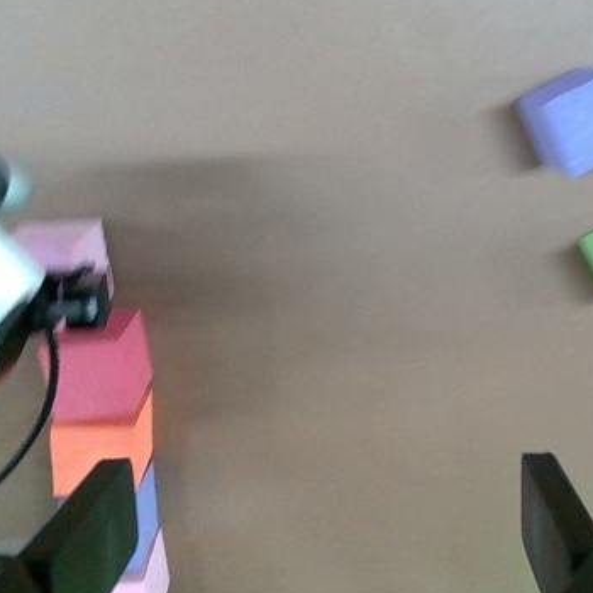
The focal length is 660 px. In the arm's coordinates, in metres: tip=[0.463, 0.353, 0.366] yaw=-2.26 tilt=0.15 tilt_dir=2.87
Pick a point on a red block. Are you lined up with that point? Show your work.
Red block: pixel (100, 366)
Spot straight below the gripper: (328, 184)
Error right in the image ~ -0.167 m
Error up in the image ~ -0.116 m
Image right, in the arm's axes = (cos(yaw), sin(yaw)) = (cos(-2.26), sin(-2.26)) = (-0.636, -0.772)
Image up, in the arm's axes = (-sin(yaw), cos(yaw)) = (0.772, -0.636)
Move = error right * image right + error up * image up = -0.167 * (-0.636, -0.772) + (-0.116) * (0.772, -0.636) = (0.017, 0.203) m
Goal = tip + move = (0.463, 0.353) + (0.017, 0.203) = (0.480, 0.556) m
Distance to move = sqrt(0.017**2 + 0.203**2) = 0.204 m
Lined up (within 0.02 m)? 0.204 >= 0.02, so no
